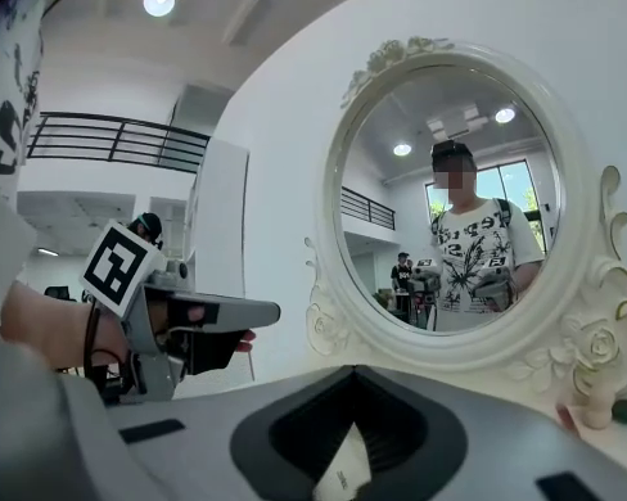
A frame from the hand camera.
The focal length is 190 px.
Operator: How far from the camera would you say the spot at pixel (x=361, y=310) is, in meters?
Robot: 0.368
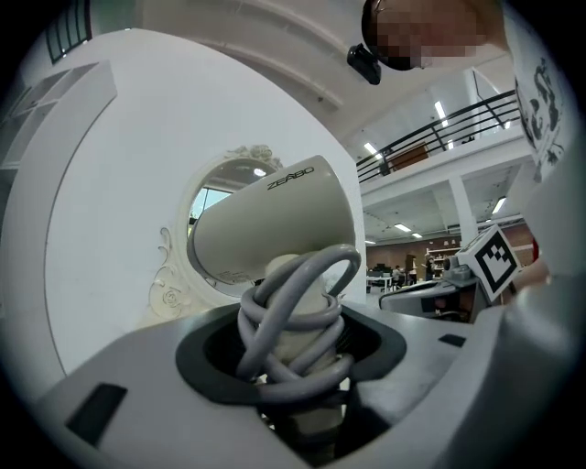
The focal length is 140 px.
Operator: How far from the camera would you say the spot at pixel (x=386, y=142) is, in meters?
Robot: 3.354
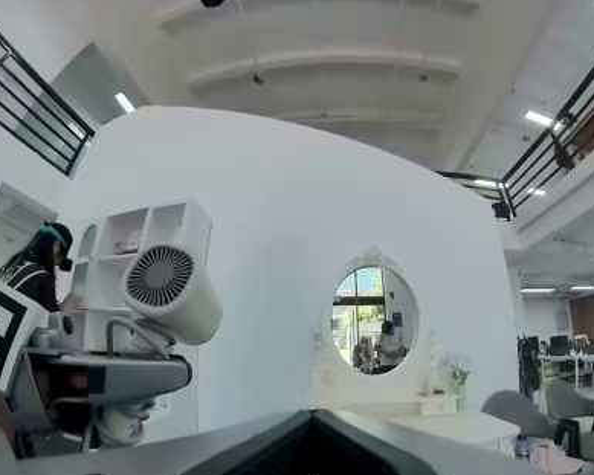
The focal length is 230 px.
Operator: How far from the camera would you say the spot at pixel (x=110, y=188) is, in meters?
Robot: 1.928
